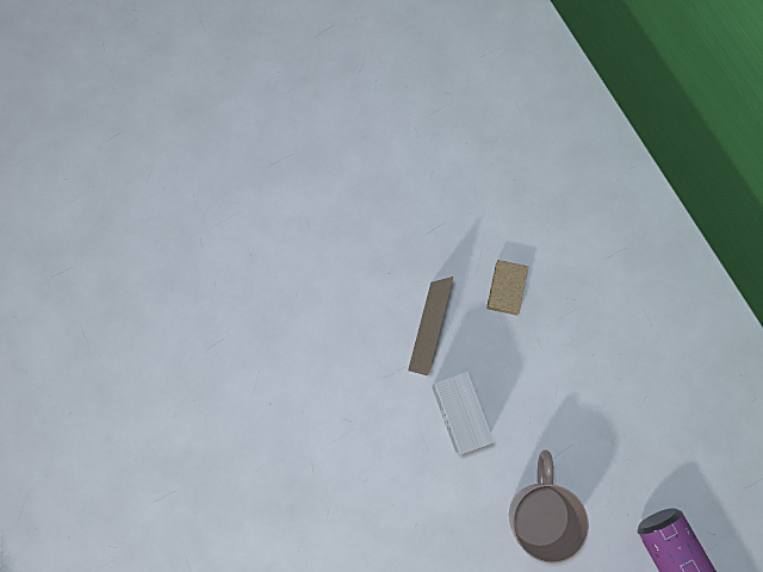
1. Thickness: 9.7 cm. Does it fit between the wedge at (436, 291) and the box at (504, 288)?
no
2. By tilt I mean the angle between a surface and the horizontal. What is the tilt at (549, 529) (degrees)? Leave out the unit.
0
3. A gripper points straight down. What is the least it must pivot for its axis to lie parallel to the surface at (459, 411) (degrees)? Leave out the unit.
90
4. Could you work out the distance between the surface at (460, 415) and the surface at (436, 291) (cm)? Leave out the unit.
15.2
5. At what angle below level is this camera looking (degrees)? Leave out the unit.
79
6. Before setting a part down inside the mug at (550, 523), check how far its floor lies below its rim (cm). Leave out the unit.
6.7
